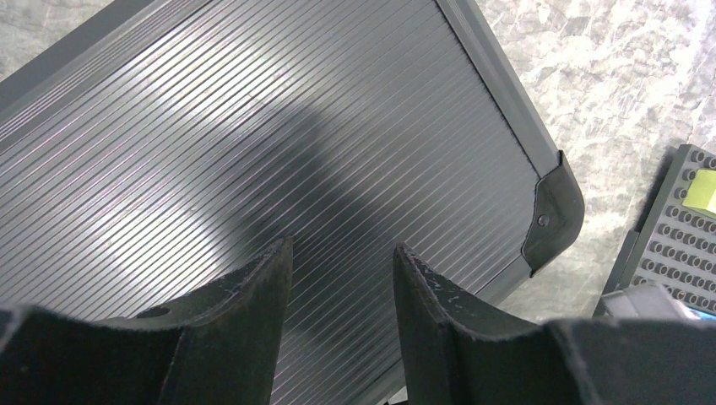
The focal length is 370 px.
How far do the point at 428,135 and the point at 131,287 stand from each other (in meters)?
0.134

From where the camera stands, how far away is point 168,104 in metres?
0.131

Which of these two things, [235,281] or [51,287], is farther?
[51,287]

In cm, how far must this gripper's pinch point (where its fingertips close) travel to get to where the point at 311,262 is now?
1.6

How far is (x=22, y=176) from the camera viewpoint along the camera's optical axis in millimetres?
125

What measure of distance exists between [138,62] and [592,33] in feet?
1.011

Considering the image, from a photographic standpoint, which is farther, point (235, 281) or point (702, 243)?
point (702, 243)

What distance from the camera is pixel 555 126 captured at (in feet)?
0.929

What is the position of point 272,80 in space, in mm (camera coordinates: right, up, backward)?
(-32, 47, -138)

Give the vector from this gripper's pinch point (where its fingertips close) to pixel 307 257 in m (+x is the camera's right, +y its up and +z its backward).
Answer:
(-0.015, -0.005, -0.005)

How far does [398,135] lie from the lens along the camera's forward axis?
0.501 ft

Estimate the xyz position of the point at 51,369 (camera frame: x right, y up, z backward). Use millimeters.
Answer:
(-31, -17, -37)

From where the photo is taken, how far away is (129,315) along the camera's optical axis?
0.141 m

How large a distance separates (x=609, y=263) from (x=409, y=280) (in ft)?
0.999

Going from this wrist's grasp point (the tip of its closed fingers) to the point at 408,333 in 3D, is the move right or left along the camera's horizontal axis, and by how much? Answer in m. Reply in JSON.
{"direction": "right", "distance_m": 0.021}

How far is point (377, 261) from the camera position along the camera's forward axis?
0.530 feet

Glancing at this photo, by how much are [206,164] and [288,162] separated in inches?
1.21

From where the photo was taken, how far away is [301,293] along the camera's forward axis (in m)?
0.156

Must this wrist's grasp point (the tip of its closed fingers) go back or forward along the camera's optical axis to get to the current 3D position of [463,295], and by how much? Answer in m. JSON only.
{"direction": "back", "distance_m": 0.059}

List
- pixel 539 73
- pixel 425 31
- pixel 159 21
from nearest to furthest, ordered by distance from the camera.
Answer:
pixel 159 21, pixel 425 31, pixel 539 73

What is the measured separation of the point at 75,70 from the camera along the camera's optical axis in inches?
4.82

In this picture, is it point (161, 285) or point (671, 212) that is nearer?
point (161, 285)

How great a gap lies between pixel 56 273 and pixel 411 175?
14.2 cm

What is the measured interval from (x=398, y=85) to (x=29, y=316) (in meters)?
0.138

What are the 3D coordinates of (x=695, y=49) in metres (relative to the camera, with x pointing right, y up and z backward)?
(0.281, 0.129, -0.301)

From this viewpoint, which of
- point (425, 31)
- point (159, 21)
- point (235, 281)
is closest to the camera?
point (235, 281)

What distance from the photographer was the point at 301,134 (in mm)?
144
